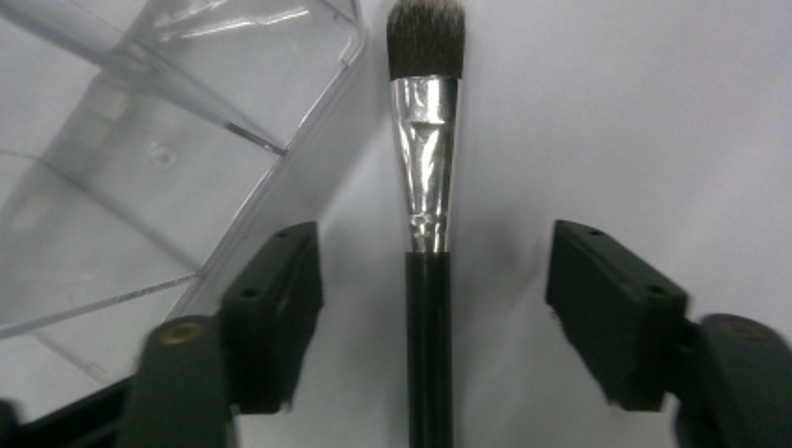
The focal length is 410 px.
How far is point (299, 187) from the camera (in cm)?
11.2
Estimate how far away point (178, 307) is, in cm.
11.2
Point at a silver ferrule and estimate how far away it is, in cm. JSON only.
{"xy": [426, 94], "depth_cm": 10.6}
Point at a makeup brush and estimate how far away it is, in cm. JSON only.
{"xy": [424, 21], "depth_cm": 10.2}
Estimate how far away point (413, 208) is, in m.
0.108
